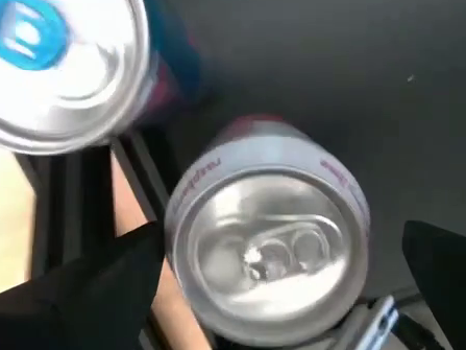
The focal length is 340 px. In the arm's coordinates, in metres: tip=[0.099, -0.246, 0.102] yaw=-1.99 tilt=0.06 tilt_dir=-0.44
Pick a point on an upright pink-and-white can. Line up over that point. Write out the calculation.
Upright pink-and-white can: pixel (265, 252)
Going straight down, the gripper lands at: (283, 237)
Offset right in the image: about -0.006 m
Offset up in the image: about 0.004 m
Image right, in the arm's axes = (cos(yaw), sin(yaw)) = (cos(-1.99), sin(-1.99)) = (-0.407, -0.913)
Image up, in the arm's axes = (-sin(yaw), cos(yaw)) = (0.913, -0.407)
Move = offset right * image right + offset up * image up = -0.006 * (-0.407, -0.913) + 0.004 * (0.913, -0.407) = (0.006, 0.004) m
Goal = tip + move = (0.099, -0.246) + (0.006, 0.004) = (0.105, -0.242) m
Distance to move = sqrt(0.006^2 + 0.004^2) = 0.007 m
Lined up before the move (within 0.02 m)? 0.007 < 0.02, so yes
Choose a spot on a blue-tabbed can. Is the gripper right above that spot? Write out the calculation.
Blue-tabbed can: pixel (30, 59)
Going straight down, the gripper lands at: (283, 237)
Offset right in the image: about -0.057 m
Offset up in the image: about 0.054 m
Image right, in the arm's axes = (cos(yaw), sin(yaw)) = (cos(-1.99), sin(-1.99)) = (-0.407, -0.913)
Image up, in the arm's axes = (-sin(yaw), cos(yaw)) = (0.913, -0.407)
Move = offset right * image right + offset up * image up = -0.057 * (-0.407, -0.913) + 0.054 * (0.913, -0.407) = (0.073, 0.030) m
Goal = tip + move = (0.099, -0.246) + (0.073, 0.030) = (0.172, -0.216) m
Distance to move = sqrt(0.073^2 + 0.030^2) = 0.079 m
Lined up (within 0.02 m)? 0.079 >= 0.02, so no
